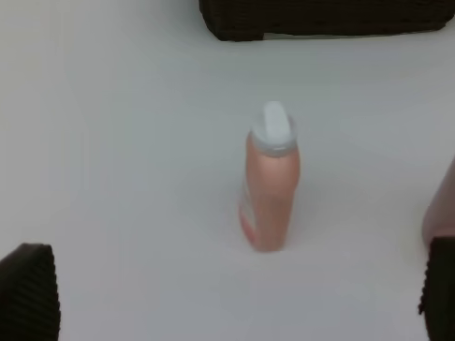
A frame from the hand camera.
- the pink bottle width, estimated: 35 millimetres
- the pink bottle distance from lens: 342 millimetres
